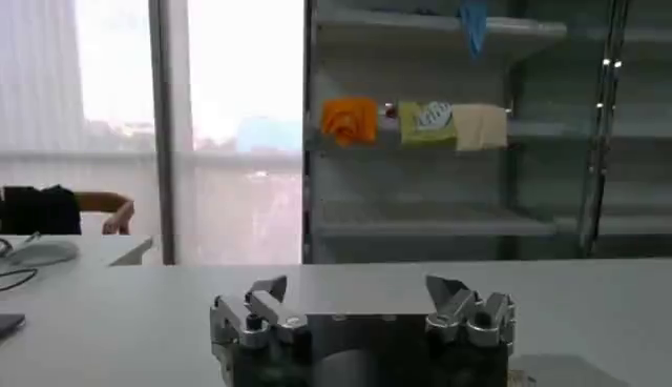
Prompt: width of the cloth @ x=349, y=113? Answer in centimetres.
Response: Around 18.0 centimetres

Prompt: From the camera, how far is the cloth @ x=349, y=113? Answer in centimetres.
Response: Around 113.2 centimetres

